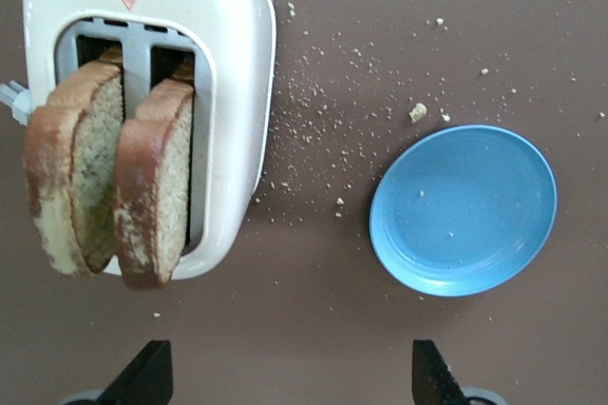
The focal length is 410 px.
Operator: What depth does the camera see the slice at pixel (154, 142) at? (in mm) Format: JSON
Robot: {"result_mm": 186}
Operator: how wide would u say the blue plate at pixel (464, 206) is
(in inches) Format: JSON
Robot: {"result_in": 7.6}
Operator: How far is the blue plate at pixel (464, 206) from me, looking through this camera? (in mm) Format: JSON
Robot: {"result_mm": 444}
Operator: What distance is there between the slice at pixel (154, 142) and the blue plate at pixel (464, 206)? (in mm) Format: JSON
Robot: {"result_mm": 350}
